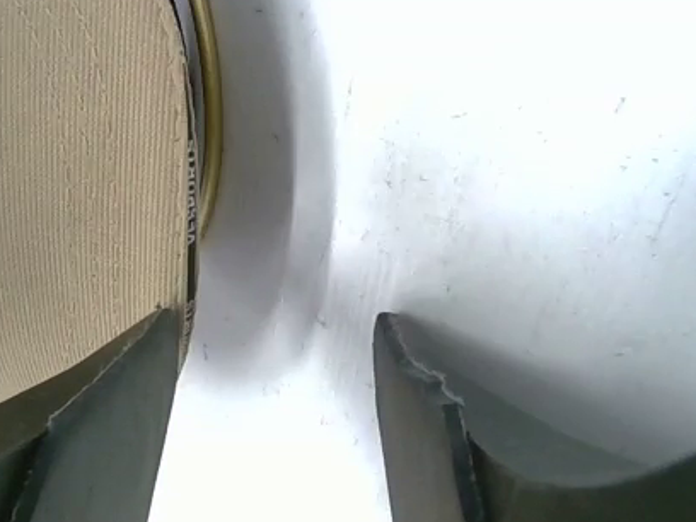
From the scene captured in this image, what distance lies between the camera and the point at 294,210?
0.549ft

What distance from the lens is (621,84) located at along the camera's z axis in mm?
97

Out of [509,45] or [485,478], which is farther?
[509,45]

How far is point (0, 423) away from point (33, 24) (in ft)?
0.337

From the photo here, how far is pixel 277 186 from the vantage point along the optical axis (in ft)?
0.558

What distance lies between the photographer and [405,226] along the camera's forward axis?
13.8 centimetres

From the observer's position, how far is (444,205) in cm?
12.8

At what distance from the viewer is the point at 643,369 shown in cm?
10.5

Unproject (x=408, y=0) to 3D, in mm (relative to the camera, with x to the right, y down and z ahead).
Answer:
(11, -48, 123)

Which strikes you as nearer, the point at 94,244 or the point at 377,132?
the point at 377,132

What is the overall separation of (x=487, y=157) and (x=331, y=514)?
11.8 cm

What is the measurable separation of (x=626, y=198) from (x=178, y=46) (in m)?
0.093

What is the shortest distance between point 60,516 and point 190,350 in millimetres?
159

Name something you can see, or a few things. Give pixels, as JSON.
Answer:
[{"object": "gold wire ring", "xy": [212, 94]}]

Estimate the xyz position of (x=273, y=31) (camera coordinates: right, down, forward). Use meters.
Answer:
(-0.018, -0.054, 0.156)

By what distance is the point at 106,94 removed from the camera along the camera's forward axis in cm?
14.7

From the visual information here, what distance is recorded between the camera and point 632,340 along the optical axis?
0.105 meters

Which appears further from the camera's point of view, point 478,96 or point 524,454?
point 478,96
